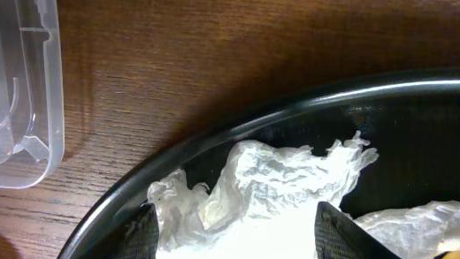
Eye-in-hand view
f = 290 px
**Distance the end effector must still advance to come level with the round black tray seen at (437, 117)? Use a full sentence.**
In the pointing direction, the distance still to close between the jaws and the round black tray seen at (437, 117) is 2.7 centimeters.

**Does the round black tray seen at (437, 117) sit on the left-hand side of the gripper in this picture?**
no

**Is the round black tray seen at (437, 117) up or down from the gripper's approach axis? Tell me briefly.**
You'd move up.

